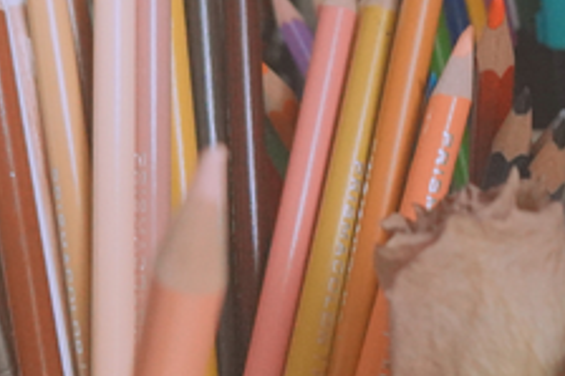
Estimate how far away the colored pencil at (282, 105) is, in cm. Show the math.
Edge pixels: (263, 62), (290, 148)
True size across the line of sight ≈ 2.6 cm
Apparent size = √((290 - 263)² + (148 - 62)²) = 90 px
Focal length ≈ 920 px
Distance = focal length × true size / apparent size = 920 × 2.6 / 90 = 26.6 cm
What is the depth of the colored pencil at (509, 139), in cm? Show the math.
Edge pixels: (525, 88), (498, 186)
True size across the line of sight ≈ 2.5 cm
Apparent size = √((525 - 498)² + (186 - 88)²) = 102 px
Distance = focal length × true size / apparent size = 920 × 2.5 / 102 = 22.5 cm
